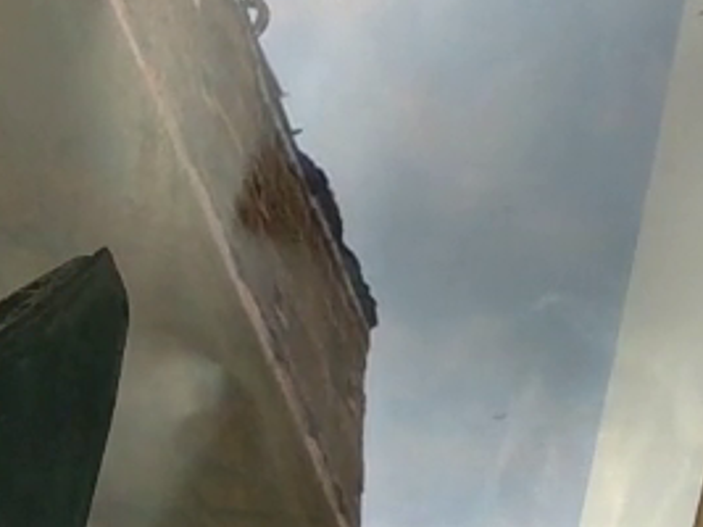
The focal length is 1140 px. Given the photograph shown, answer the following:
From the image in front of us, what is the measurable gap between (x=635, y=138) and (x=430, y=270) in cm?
3.6

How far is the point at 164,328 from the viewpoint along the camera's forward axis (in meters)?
0.156

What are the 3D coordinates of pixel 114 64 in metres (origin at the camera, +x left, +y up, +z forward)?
(0.028, 0.024, 0.135)

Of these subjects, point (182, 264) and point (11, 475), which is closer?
point (11, 475)

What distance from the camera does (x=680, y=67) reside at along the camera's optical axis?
0.145m

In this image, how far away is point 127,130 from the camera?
0.140 metres

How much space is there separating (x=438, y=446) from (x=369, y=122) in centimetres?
5.1

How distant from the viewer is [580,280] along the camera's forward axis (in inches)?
6.30

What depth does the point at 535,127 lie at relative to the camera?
15.4cm

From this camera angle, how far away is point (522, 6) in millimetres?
149

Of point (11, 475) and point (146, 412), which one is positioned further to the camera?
point (146, 412)

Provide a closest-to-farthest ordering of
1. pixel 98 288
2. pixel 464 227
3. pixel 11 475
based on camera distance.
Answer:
pixel 11 475, pixel 98 288, pixel 464 227

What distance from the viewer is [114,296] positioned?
14.8cm

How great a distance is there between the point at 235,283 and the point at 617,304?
5.3 centimetres

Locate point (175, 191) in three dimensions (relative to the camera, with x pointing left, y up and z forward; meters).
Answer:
(0.021, 0.009, 0.143)

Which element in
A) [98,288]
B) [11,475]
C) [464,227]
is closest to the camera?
[11,475]

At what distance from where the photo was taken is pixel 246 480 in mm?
170

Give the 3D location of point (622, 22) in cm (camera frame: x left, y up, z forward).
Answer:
(-3.6, 3.2, 14.5)

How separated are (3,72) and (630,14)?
0.079 metres

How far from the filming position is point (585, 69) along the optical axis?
149mm

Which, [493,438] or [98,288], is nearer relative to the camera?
[98,288]

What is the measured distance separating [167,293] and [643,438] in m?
0.071
